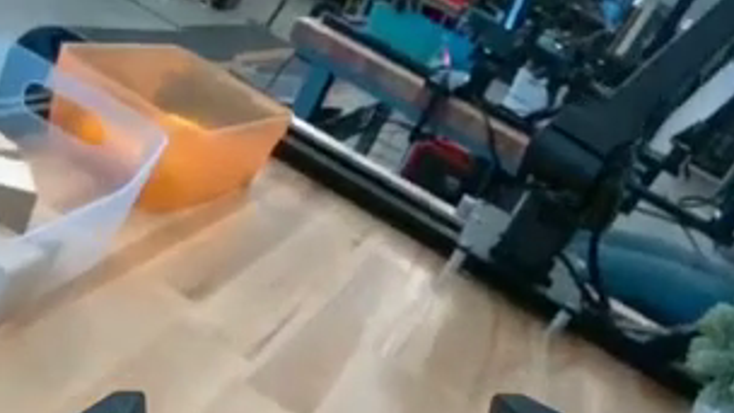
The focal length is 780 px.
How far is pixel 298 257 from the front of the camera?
0.575m

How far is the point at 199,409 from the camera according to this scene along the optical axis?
355 mm

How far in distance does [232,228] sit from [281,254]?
1.59 inches

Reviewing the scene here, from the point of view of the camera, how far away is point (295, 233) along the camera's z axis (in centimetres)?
61.2

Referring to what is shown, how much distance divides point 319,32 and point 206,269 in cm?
134.4

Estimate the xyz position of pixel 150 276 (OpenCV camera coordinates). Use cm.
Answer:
(-12.6, 4.0, 44.2)

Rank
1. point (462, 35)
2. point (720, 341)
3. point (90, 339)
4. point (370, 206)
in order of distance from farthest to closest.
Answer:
point (462, 35)
point (370, 206)
point (720, 341)
point (90, 339)

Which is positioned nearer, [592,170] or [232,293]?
[232,293]

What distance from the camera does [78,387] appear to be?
32.4cm

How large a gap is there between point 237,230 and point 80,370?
0.776ft

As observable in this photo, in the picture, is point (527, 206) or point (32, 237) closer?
point (32, 237)

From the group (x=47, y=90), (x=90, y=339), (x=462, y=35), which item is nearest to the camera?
(x=90, y=339)

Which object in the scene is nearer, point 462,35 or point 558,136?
point 558,136

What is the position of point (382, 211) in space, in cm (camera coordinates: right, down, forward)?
(1.2, 0.6, 75.3)

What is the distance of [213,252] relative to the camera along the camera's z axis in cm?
51.0

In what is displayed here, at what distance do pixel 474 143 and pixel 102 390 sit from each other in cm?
143.8

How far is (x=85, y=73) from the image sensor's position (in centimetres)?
51.1

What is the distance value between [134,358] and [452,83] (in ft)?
4.917

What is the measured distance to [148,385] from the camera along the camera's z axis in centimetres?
35.1

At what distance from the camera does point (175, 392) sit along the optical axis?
357mm

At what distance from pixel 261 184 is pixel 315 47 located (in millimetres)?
1141

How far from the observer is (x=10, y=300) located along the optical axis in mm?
331

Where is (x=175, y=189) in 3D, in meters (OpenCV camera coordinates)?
(-0.132, -0.011, 0.528)
